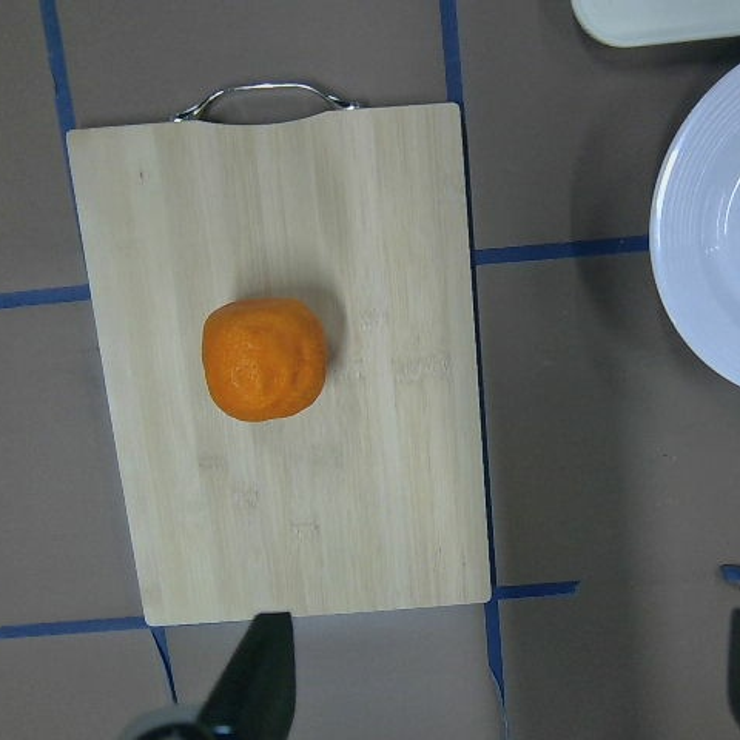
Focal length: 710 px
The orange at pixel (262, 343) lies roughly 273 millimeters from the fingertips.
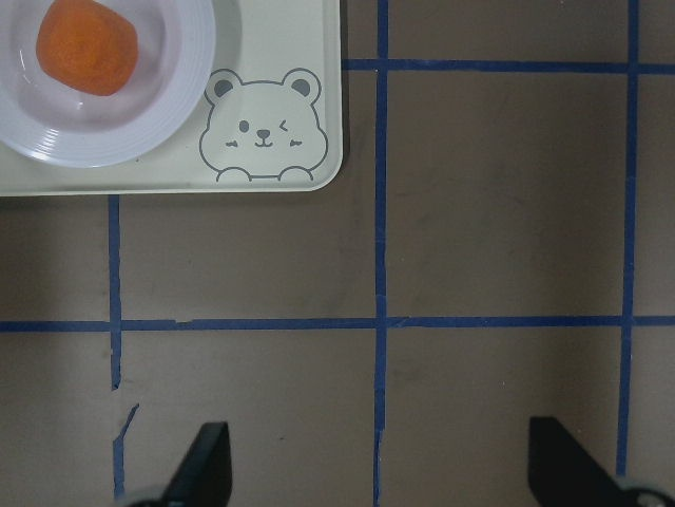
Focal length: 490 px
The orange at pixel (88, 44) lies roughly 389 millimeters from the fingertips.
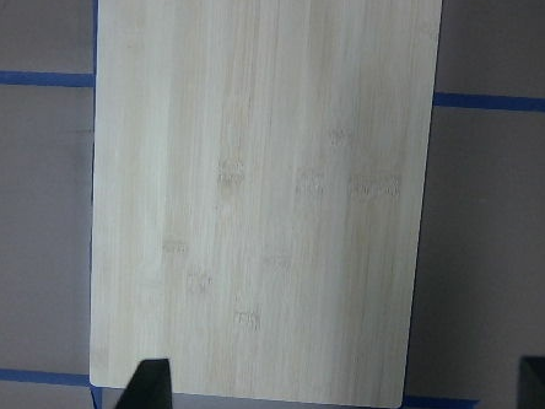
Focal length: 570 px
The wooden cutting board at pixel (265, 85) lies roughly 277 millimeters from the fingertips.
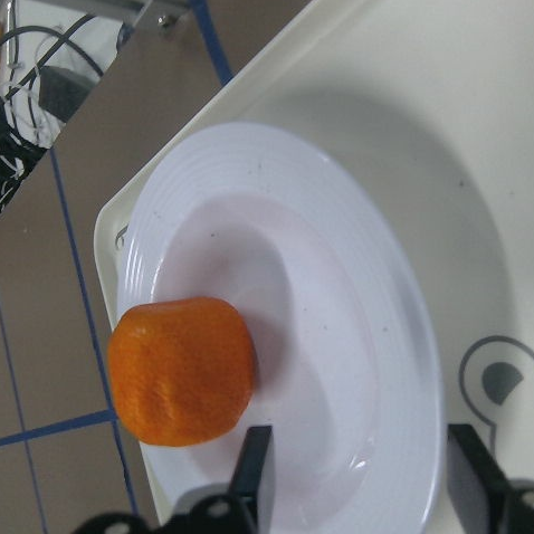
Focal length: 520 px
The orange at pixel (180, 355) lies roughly 104 millimeters from the fingertips.
